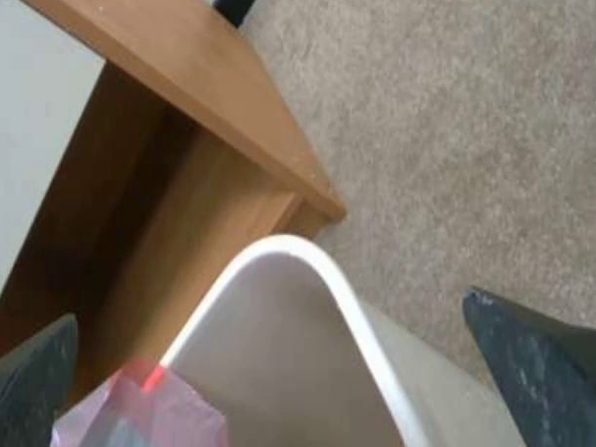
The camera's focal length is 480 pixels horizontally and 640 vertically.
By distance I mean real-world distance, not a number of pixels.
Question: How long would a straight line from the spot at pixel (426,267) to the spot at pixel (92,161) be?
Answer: About 0.516 m.

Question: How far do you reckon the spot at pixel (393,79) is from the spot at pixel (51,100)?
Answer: About 0.350 m.

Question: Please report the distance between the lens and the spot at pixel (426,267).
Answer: About 0.462 m.

